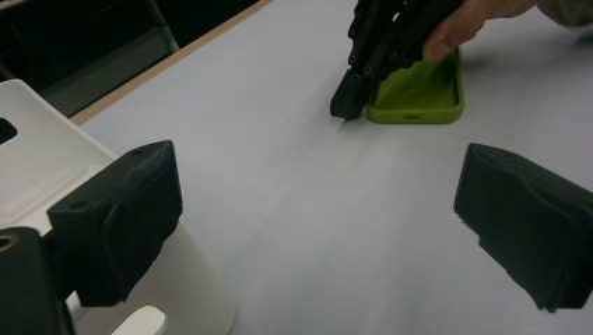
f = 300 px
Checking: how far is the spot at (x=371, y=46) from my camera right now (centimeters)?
24.4 centimeters
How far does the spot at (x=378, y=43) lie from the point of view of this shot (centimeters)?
24.2 centimeters
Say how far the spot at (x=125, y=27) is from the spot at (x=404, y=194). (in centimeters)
201.1 centimeters
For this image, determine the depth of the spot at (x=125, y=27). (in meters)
1.712 meters
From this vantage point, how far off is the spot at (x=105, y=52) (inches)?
65.4 inches
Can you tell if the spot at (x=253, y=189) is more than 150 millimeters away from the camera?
Yes
